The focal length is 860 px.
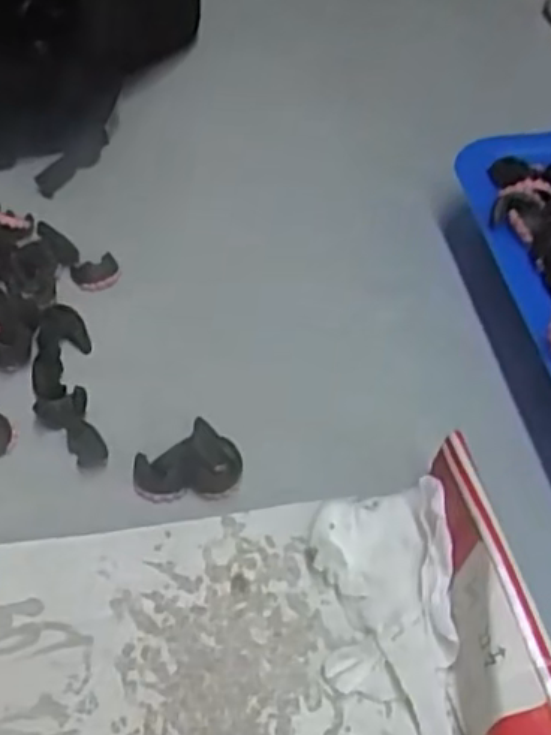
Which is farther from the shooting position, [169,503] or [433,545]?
[169,503]

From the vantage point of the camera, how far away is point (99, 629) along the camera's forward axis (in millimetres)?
204

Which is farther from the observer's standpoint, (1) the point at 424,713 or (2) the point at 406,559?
(2) the point at 406,559

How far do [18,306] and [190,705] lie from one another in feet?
0.452

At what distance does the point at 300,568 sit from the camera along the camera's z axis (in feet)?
0.711

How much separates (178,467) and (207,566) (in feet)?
0.097

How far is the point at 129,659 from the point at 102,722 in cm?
1.6

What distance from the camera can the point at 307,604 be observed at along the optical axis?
21.1 centimetres

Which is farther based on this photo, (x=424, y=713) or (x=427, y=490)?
(x=427, y=490)

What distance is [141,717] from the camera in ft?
0.625

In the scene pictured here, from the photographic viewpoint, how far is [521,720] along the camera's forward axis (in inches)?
6.59

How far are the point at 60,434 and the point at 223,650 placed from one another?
8.2cm

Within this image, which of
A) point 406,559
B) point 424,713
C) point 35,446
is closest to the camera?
point 424,713

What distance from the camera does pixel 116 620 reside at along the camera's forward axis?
0.677 feet

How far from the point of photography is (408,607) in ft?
0.667

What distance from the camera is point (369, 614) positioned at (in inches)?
8.06

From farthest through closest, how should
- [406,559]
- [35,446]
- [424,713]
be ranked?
[35,446], [406,559], [424,713]

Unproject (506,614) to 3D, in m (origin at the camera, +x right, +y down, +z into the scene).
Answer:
(0.049, 0.053, 0.182)

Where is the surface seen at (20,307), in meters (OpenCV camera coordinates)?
(-0.080, -0.018, 0.269)

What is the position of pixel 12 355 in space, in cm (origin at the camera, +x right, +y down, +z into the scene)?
(-8.1, -0.3, 26.4)

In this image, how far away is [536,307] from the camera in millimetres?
256

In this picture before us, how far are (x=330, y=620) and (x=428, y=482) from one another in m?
0.042
